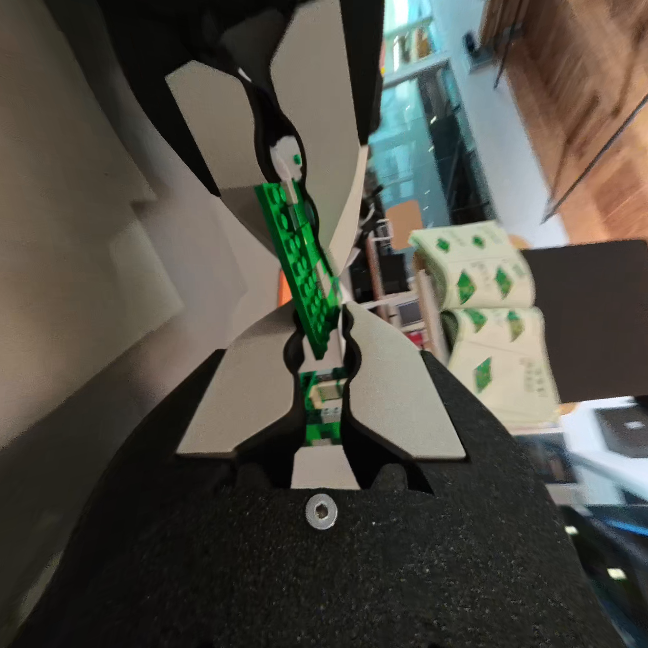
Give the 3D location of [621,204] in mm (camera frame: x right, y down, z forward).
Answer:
(3320, -1337, 3030)

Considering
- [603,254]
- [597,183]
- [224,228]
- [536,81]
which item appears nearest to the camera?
[224,228]

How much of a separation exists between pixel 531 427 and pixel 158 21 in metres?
4.160

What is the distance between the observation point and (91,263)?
0.321ft

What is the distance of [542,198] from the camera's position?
11.954ft

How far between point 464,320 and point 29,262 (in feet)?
1.470

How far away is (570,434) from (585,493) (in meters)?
0.578

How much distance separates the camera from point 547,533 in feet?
0.165

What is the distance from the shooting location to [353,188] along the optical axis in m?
0.106

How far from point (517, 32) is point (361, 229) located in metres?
6.194

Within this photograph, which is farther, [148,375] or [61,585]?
[148,375]

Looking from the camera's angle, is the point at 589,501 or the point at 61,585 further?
the point at 589,501

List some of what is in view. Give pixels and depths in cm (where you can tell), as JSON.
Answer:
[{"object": "plate", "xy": [301, 252]}, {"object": "open instruction booklet", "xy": [484, 298], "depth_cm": 45.8}]

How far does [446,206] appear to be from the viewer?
4.205 m

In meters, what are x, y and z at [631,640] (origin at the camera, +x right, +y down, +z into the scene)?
(3.463, 3.562, 3.057)

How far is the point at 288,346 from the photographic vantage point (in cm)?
9.5

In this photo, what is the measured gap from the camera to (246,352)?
92mm

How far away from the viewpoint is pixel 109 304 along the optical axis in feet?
0.333
